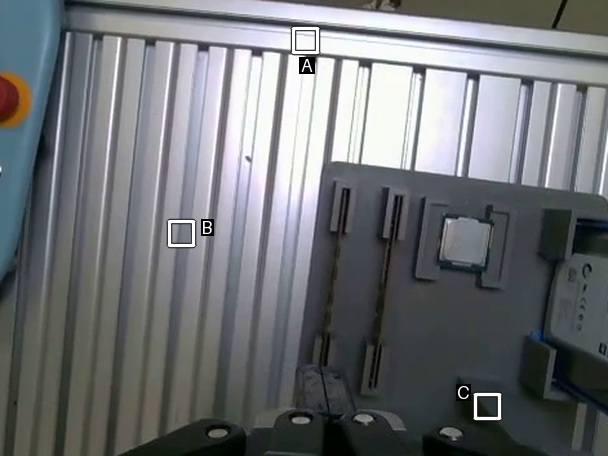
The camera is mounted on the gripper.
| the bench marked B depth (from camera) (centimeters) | 37.6 |
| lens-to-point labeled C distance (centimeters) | 32.4 |
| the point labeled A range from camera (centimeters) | 37.0 |
